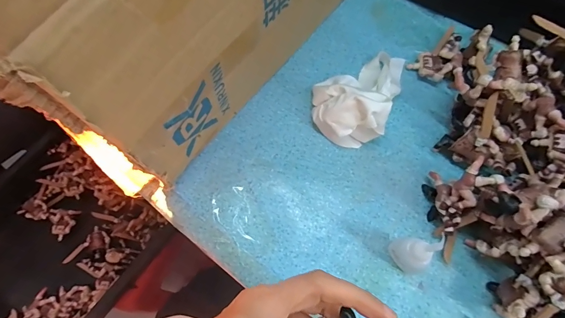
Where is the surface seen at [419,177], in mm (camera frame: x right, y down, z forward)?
(150, 20, 352)

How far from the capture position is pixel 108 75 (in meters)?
0.173

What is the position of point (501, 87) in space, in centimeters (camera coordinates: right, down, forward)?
(19.4, -6.3, 28.4)

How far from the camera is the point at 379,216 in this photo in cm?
34.0

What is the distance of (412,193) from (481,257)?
3.58 inches

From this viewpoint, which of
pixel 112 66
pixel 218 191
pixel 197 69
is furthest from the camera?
pixel 218 191

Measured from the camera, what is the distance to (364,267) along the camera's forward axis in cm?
32.2

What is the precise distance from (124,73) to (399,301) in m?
0.306

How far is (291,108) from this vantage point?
37.9 centimetres

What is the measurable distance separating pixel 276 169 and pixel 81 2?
0.240 meters

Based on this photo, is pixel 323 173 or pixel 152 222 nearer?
pixel 323 173

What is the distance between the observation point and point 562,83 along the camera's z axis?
304 mm

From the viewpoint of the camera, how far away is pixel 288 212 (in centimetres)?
33.8

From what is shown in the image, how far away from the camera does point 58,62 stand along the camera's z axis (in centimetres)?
14.5

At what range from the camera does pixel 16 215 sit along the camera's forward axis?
2.118ft

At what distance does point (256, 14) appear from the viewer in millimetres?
265

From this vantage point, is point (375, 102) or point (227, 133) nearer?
point (375, 102)

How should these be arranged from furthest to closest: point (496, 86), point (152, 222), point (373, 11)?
1. point (152, 222)
2. point (373, 11)
3. point (496, 86)

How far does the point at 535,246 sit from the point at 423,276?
0.100 meters

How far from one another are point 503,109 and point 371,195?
16.1 cm

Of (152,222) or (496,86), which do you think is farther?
(152,222)

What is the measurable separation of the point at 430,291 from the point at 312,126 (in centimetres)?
20.9

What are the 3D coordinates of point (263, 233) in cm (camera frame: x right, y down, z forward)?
(-1.9, 7.8, 33.3)
